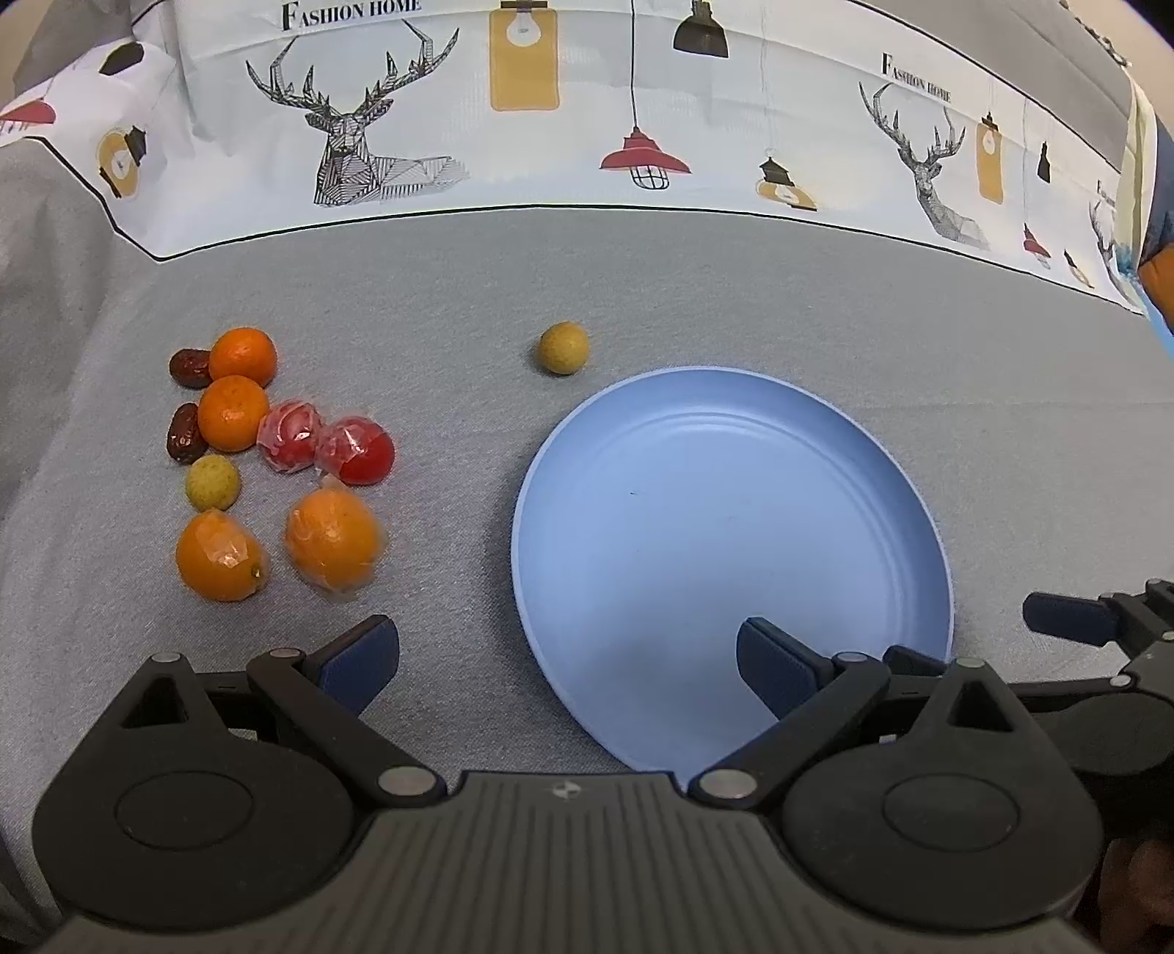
Carrying the blue plate seen at <690, 501> to the yellow ball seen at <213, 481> means a horizontal move to the left in the frame.
Centring the orange seen at <234, 405> horizontally in the photo means moving it to the right.
from the camera's view, the yellow ball is, relative to the small yellow-brown round fruit seen at <564, 346>, on the left.
Since the blue plate seen at <690, 501> won't move, the pink fruit seen at <287, 435> must go to the right in the image to meet it.
